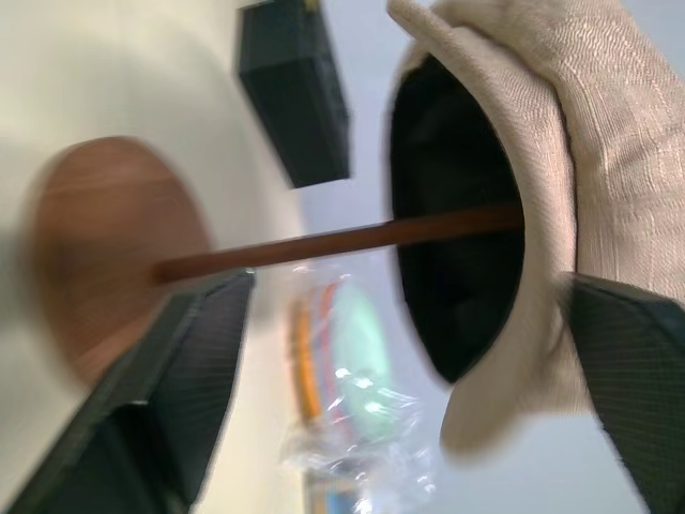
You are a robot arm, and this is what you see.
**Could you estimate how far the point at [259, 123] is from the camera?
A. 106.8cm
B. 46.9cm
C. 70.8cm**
B

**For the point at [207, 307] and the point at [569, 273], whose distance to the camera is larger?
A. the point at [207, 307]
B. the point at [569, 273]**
B

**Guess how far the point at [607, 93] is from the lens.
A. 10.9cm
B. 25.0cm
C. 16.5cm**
A

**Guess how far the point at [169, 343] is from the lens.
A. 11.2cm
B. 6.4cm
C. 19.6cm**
B

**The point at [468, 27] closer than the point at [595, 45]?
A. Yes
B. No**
B

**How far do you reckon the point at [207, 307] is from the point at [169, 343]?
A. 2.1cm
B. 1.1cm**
B

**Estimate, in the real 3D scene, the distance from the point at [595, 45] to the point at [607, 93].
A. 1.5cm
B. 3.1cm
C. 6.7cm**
A

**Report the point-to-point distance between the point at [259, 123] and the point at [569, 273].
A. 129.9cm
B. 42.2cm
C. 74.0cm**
B

